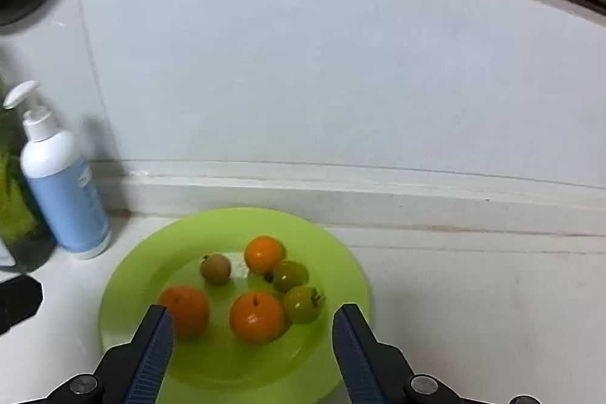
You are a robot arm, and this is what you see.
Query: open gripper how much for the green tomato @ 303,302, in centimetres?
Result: 2.9 cm
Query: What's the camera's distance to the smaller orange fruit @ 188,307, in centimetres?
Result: 27.3 cm
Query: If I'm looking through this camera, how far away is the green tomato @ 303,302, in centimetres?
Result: 27.6 cm
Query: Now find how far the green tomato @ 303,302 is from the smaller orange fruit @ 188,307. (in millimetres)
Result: 87 mm
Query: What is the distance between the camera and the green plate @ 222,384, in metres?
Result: 0.251 m
